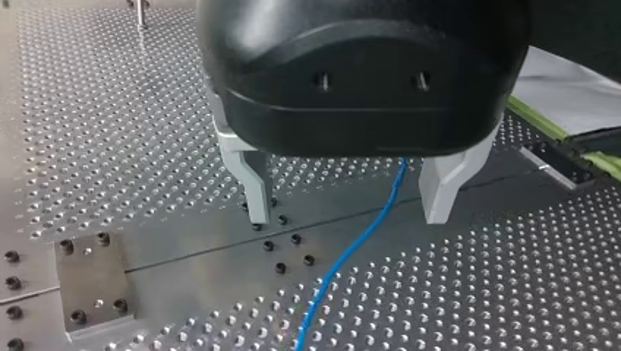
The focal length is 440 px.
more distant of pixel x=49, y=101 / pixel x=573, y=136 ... Pixel x=573, y=136.
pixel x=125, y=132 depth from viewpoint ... 55 cm.
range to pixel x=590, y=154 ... 70 cm.
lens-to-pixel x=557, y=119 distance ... 79 cm.
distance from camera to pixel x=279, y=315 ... 38 cm.
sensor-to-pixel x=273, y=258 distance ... 43 cm.
